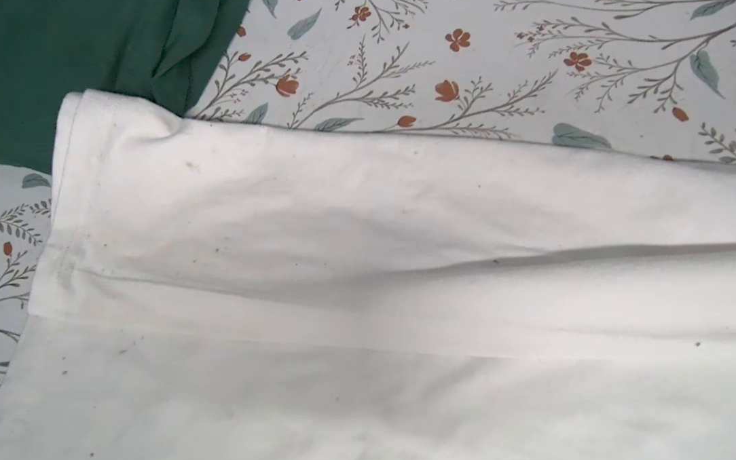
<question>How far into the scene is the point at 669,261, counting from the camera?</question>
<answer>About 24.5 cm</answer>
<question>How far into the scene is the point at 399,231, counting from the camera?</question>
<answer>About 27.2 cm</answer>
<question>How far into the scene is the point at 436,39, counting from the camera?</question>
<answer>About 33.3 cm</answer>
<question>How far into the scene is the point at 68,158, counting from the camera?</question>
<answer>About 26.1 cm</answer>
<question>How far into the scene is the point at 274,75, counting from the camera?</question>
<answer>About 32.7 cm</answer>
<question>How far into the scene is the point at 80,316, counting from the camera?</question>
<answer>About 25.3 cm</answer>
